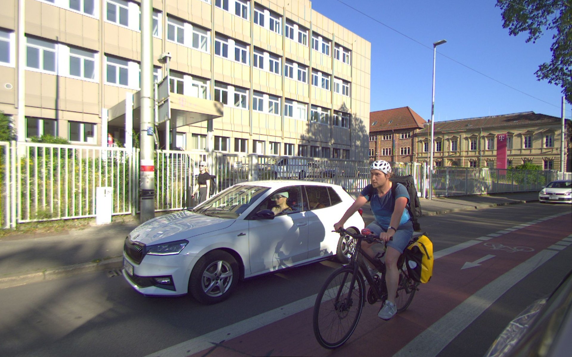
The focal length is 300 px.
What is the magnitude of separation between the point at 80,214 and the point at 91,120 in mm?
17792

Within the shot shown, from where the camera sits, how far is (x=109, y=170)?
9524mm

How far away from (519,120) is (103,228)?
2582 inches

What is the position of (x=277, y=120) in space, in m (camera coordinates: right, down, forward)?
(-0.51, -6.23, 34.68)

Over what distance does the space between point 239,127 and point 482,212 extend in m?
23.5

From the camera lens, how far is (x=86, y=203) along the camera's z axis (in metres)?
8.04

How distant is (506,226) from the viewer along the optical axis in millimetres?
8752

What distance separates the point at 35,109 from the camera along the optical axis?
19914mm

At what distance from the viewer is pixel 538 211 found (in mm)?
12324

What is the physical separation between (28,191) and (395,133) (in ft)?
232

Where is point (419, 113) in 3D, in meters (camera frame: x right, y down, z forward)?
(33.56, -14.57, 72.26)

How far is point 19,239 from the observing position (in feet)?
19.6

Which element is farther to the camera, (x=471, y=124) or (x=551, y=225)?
(x=471, y=124)

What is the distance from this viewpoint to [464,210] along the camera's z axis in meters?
12.7

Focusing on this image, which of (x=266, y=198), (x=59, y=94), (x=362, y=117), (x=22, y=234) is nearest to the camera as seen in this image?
(x=266, y=198)

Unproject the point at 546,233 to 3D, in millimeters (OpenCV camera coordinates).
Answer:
(6874, 1454, 7695)

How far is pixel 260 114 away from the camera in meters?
32.9

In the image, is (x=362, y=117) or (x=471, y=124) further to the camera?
(x=471, y=124)

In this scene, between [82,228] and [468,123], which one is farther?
[468,123]

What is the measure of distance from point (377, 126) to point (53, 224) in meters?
72.6

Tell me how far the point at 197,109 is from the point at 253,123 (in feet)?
50.2

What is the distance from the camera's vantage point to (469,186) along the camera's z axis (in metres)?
19.9

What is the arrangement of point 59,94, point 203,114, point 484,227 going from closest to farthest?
point 484,227, point 203,114, point 59,94
